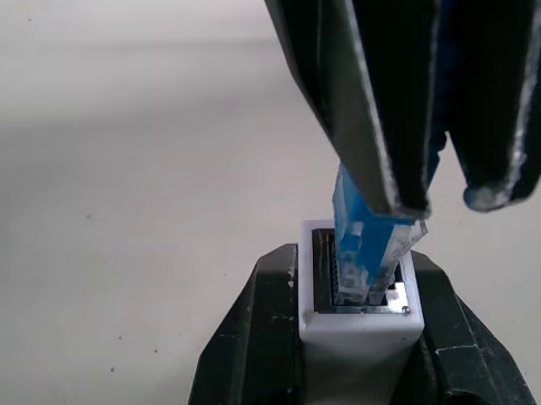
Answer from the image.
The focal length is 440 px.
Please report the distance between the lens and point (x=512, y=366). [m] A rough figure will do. 0.06 m
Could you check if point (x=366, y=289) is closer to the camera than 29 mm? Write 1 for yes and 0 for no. 0
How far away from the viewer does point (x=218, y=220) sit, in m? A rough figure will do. 0.11 m
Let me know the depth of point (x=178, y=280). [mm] 102 mm
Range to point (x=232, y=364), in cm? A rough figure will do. 6 cm
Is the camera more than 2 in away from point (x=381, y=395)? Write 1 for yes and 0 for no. 1
